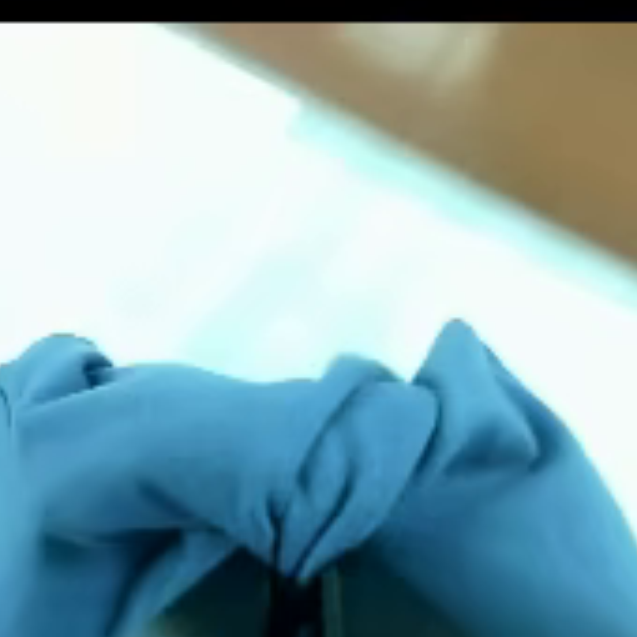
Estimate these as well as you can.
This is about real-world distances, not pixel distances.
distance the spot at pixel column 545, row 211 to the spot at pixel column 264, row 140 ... 213 millimetres
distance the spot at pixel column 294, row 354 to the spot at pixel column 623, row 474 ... 232 millimetres
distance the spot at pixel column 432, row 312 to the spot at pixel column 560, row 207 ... 124 millimetres
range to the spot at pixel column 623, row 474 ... 564 millimetres
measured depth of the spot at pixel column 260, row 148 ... 652 millimetres
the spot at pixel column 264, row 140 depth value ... 653 millimetres
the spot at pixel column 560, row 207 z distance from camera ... 633 millimetres
